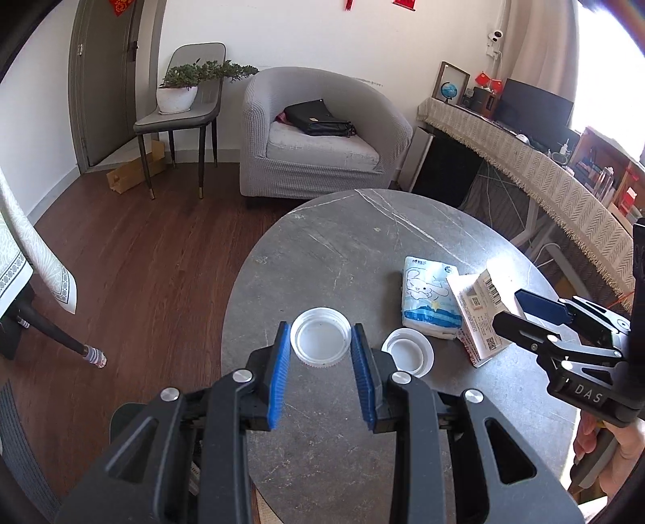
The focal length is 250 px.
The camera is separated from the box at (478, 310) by 0.171m.
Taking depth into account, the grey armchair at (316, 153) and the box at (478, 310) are 0.895m apart.
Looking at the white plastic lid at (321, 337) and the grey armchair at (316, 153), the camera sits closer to the white plastic lid.
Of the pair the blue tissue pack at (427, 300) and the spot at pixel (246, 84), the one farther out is the spot at pixel (246, 84).
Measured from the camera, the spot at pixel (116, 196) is 1.049m away.
